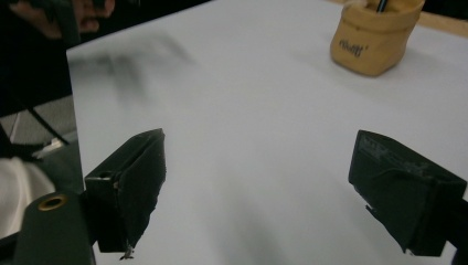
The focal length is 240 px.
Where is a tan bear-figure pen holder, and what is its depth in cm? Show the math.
Position in the image: (368, 46)
Endpoints: (341, 20), (406, 41)
Apparent size = sqrt((406 - 341)^2 + (41 - 20)^2) = 68 px
Real size ≈ 7.5 cm
Distance from the camera = focal length * real size / apparent size = 240 * 7.5 / 68 = 26.5 cm
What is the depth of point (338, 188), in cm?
20.1
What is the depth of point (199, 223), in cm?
19.8
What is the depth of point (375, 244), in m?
0.168
